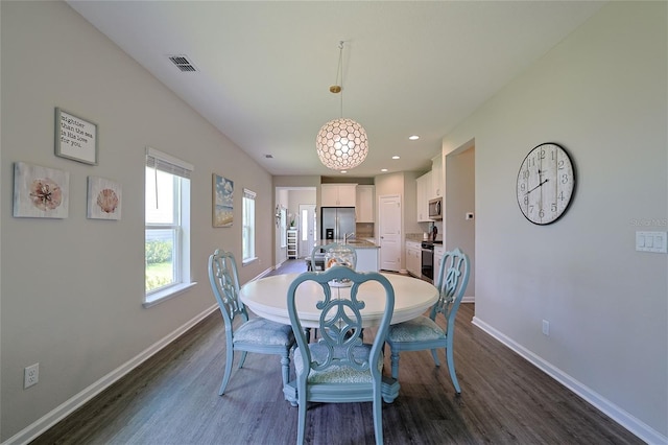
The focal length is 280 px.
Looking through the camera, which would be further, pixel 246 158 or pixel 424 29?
pixel 246 158

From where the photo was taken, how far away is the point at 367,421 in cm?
171

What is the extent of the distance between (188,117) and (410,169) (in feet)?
16.9

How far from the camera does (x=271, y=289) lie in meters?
2.00

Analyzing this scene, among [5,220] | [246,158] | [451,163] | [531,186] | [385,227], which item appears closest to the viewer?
[5,220]

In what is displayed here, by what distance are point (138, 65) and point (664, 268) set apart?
12.5 feet

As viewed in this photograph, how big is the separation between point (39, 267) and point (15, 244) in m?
0.18

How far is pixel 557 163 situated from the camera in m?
2.13

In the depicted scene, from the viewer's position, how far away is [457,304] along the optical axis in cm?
198

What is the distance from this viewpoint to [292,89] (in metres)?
2.79

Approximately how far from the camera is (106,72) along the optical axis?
205 cm

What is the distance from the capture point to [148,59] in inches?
90.7

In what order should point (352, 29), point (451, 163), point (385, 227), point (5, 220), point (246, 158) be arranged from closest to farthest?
point (5, 220), point (352, 29), point (451, 163), point (246, 158), point (385, 227)

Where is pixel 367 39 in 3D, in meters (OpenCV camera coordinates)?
(0.24, -1.32, 2.04)

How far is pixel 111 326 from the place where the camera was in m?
2.09

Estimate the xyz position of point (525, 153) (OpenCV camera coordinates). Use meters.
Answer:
(1.70, -0.62, 2.51)

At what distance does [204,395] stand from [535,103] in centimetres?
341

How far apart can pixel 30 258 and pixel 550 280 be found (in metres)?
3.44

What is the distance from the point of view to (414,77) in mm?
2568

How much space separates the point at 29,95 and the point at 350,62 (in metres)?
2.04

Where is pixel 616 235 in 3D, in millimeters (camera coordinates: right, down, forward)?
(1721, 80, 1727)

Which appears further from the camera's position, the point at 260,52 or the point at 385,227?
the point at 385,227

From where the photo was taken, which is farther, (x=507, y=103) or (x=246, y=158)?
(x=246, y=158)
